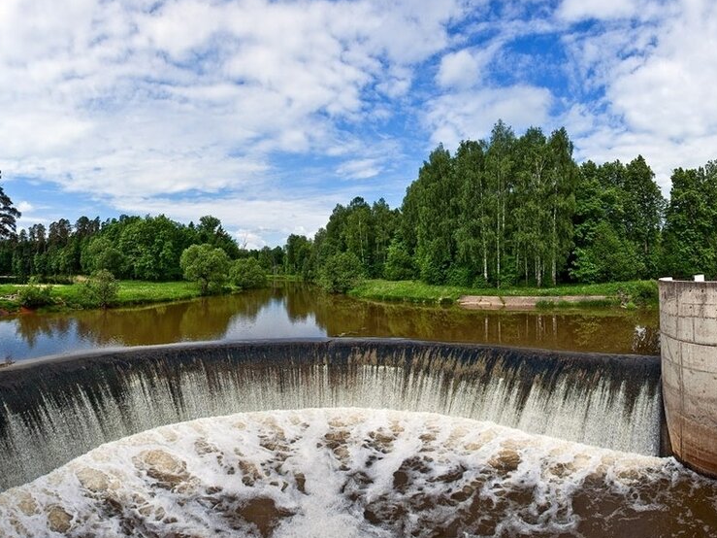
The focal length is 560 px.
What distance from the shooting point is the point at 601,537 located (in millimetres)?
9010

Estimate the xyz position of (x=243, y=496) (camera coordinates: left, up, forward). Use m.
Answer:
(2.19, -4.29, 10.59)

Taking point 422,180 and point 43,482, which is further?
point 422,180

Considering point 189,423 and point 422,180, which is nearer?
point 189,423

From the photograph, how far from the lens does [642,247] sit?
46.8 m

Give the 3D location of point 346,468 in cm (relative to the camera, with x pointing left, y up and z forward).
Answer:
(25, -418, 1180)

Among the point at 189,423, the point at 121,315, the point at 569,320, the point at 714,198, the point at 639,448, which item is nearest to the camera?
the point at 639,448

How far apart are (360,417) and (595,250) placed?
32.0 m

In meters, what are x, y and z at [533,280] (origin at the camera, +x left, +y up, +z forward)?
(-13.62, -0.86, 43.86)

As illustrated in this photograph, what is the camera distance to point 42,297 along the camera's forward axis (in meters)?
38.0

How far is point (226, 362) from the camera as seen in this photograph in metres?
15.4

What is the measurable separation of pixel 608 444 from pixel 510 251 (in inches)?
1195

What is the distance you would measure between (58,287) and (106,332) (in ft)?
67.6

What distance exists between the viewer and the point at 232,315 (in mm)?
38712

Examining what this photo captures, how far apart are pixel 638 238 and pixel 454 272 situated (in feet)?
52.2

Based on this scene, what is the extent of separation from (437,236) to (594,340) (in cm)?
2585

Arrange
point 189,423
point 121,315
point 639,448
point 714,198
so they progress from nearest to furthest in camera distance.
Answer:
point 639,448 → point 189,423 → point 121,315 → point 714,198

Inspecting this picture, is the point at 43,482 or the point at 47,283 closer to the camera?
the point at 43,482

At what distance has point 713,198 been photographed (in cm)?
4428

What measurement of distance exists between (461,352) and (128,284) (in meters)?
54.3

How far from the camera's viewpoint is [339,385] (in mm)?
15878

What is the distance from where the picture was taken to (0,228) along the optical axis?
155 feet

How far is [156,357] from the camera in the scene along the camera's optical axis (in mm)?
14526
